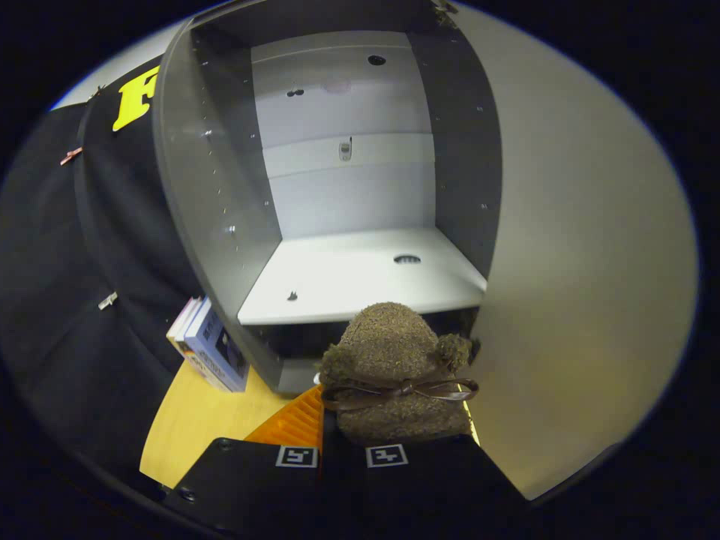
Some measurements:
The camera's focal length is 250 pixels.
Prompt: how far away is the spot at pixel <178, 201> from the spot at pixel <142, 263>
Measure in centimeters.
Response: Estimated: 71.5 cm.

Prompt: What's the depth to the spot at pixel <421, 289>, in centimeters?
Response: Close to 30.8 cm.

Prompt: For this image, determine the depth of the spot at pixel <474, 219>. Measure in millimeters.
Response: That's 324 mm.

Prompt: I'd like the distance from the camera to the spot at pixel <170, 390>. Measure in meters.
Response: About 0.480 m from the camera.

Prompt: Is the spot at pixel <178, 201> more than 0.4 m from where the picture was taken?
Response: Nope.

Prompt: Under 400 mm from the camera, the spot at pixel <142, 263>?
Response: Nope.

